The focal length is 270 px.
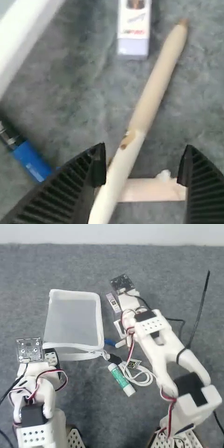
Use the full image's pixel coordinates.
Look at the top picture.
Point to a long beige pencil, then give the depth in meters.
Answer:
[158,82], 0.163 meters

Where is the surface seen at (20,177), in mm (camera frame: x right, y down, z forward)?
(-57, 41, 174)

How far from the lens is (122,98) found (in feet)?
0.569

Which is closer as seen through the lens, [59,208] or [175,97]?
[59,208]

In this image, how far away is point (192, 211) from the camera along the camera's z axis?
89mm

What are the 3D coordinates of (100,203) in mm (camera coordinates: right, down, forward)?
(-7, 51, 151)

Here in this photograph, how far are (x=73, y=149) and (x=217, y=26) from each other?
12.2cm

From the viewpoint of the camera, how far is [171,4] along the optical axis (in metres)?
0.172

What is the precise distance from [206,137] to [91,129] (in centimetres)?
7.4

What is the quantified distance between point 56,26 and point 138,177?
111mm

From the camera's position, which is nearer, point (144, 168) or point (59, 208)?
point (59, 208)

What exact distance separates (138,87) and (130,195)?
0.220 feet

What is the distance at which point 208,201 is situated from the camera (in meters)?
0.093

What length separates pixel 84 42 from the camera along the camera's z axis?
0.176 meters

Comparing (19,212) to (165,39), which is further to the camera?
(165,39)

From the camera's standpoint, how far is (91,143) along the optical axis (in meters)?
0.173

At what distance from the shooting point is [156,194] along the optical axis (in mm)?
160

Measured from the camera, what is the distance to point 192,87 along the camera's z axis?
0.170 metres
